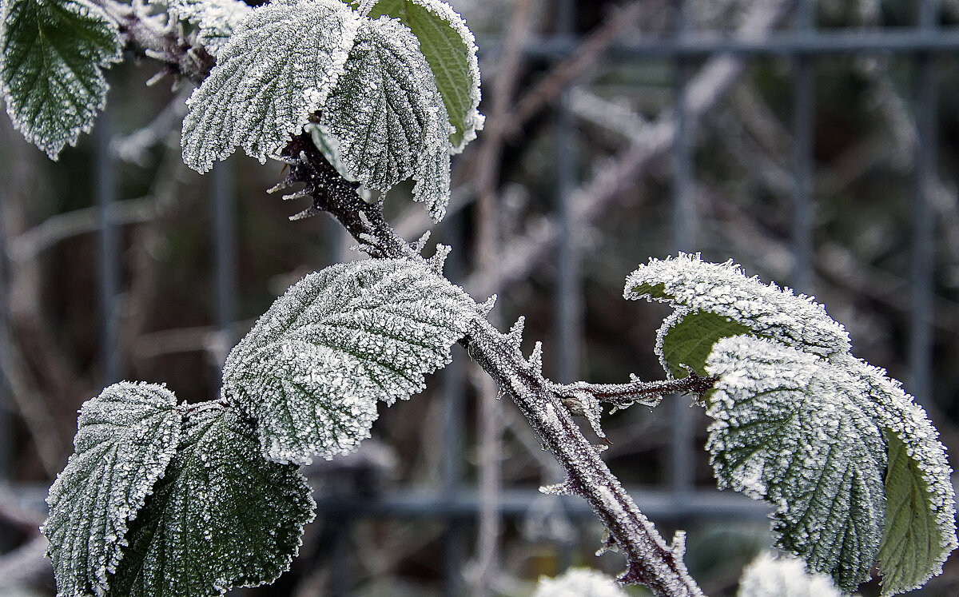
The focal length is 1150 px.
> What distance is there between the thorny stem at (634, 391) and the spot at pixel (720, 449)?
~0.039 metres.
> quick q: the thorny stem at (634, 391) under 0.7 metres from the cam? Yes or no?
Yes.
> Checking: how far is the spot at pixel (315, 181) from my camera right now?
~0.345 metres.
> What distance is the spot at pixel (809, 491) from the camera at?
~0.310 metres.
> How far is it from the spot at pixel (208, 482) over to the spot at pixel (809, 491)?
~0.167 metres.
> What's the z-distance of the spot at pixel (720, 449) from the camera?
~0.303 metres.
